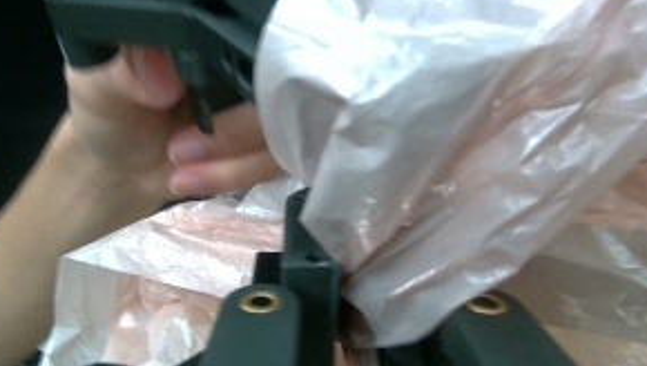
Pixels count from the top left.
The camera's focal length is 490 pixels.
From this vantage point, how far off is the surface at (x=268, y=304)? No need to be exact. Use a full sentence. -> The surface at (x=268, y=304) is at a depth of 7 centimeters.
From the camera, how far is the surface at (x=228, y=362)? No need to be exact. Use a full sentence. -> The distance from the camera to the surface at (x=228, y=362) comes out to 6 centimeters.
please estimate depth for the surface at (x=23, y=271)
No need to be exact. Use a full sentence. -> Relative to the camera, the surface at (x=23, y=271) sits at a depth of 25 centimeters.
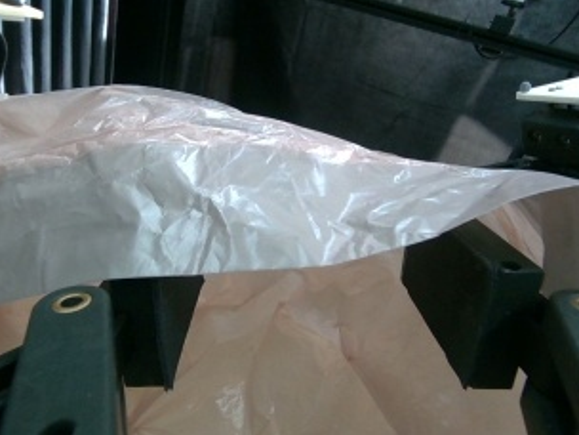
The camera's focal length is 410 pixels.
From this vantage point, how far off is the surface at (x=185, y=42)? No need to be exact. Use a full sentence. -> The surface at (x=185, y=42) is at a depth of 147 centimeters.
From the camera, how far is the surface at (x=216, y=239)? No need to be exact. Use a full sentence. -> The distance from the camera to the surface at (x=216, y=239) comes out to 8 centimeters.
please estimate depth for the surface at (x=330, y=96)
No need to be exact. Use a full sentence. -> Relative to the camera, the surface at (x=330, y=96) sits at a depth of 135 centimeters.
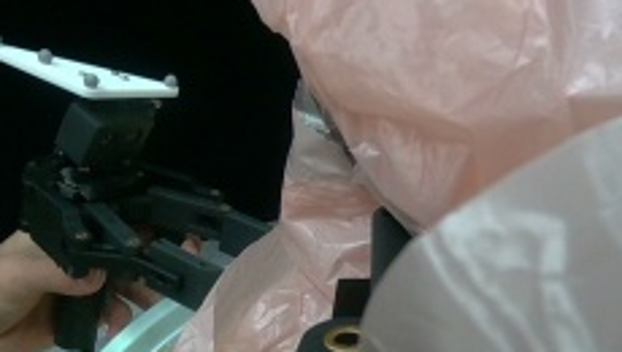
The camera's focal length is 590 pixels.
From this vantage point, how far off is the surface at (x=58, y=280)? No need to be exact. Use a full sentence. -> The surface at (x=58, y=280) is at a depth of 33 centimeters.
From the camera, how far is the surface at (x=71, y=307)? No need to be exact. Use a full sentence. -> The distance from the camera to the surface at (x=71, y=307) comes out to 36 centimeters.
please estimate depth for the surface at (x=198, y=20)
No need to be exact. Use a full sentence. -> Relative to the camera, the surface at (x=198, y=20) sits at a depth of 121 centimeters.
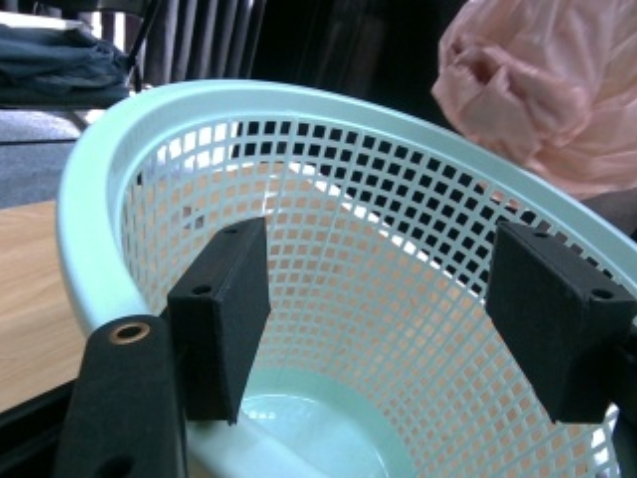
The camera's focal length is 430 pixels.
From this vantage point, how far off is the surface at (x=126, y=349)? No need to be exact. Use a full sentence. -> The surface at (x=126, y=349) is at a depth of 6 centimeters.
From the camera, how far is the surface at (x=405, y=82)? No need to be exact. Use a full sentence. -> The distance from the camera to the surface at (x=405, y=82) comes out to 142 centimeters.
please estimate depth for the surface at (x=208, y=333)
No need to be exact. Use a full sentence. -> Relative to the camera, the surface at (x=208, y=333) sits at a depth of 7 centimeters.
